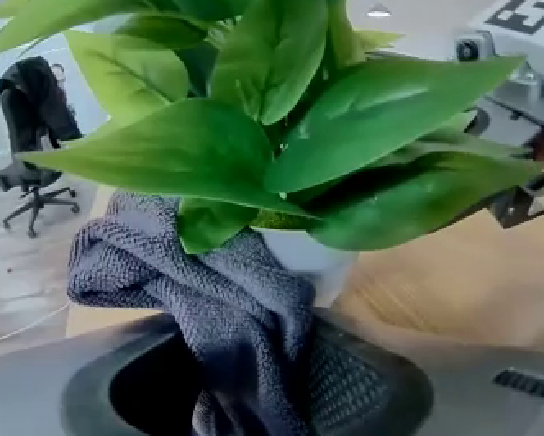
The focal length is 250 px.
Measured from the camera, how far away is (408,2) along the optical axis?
4117 mm

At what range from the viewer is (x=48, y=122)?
115.1 centimetres

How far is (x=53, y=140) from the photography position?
1.265 metres

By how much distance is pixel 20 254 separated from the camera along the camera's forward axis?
3.781 feet

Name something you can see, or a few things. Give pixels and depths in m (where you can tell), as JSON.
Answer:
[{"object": "lowest leaves", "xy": [213, 141]}, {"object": "office chair", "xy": [35, 141], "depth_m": 1.125}, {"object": "grey cloth", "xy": [241, 330]}]
